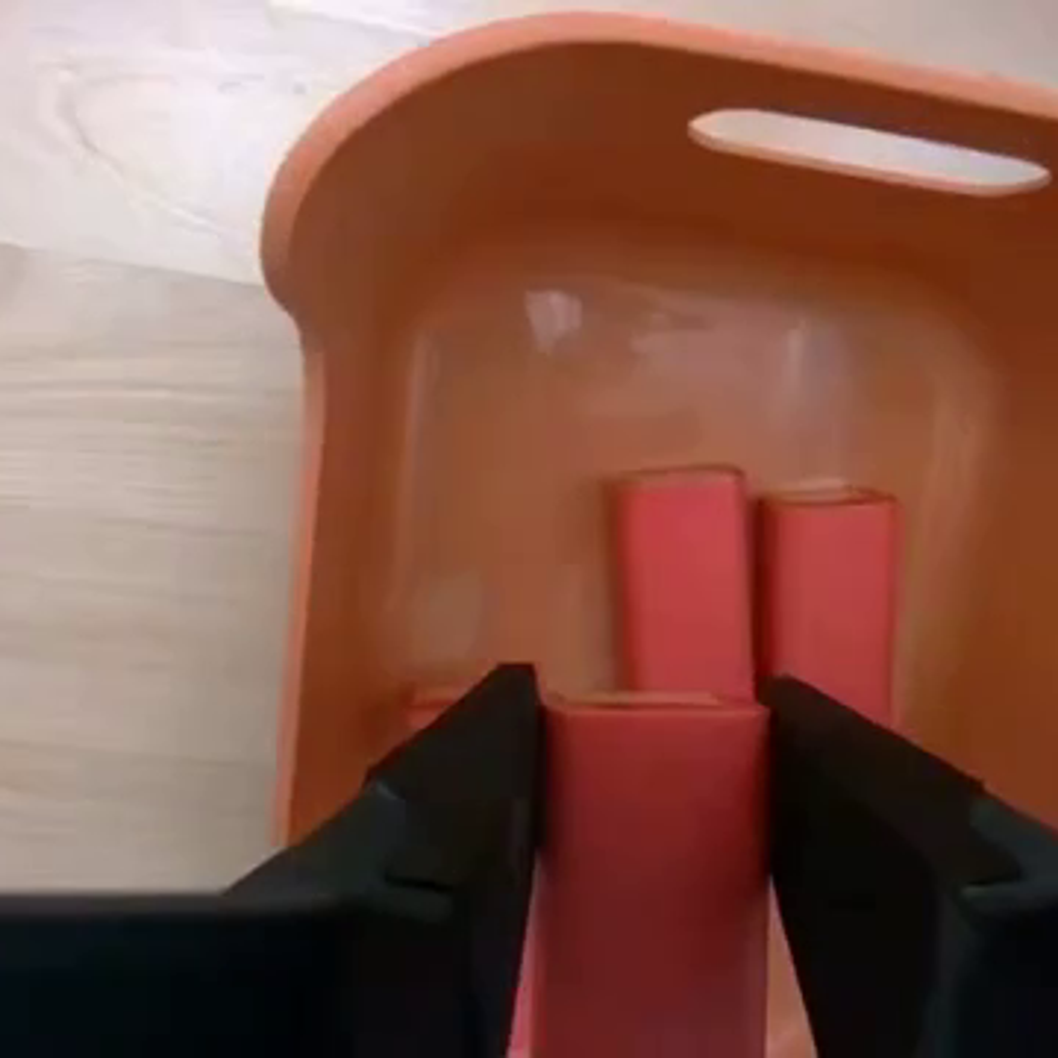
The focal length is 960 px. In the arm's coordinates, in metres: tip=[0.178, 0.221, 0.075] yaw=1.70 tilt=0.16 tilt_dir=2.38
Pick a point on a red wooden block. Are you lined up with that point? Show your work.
Red wooden block: at (653, 841)
Going straight down, the gripper lands at: (643, 698)
Gap right in the image ≈ -0.003 m
Gap up in the image ≈ -0.006 m
Image right, in the arm's axes = (cos(yaw), sin(yaw)) = (cos(1.70), sin(1.70)) = (-0.129, 0.992)
Image up, in the arm's axes = (-sin(yaw), cos(yaw)) = (-0.992, -0.129)
Move = gap right × image right + gap up × image up = -0.003 × (-0.129, 0.992) + (-0.006) × (-0.992, -0.129) = (0.006, -0.002) m
New position = tip + move = (0.178, 0.221) + (0.006, -0.002) = (0.184, 0.219) m
Length of the move = √(0.006² + (-0.002)²) = 0.006 m
Lined up (within 0.02 m)? 0.006 < 0.02, so yes
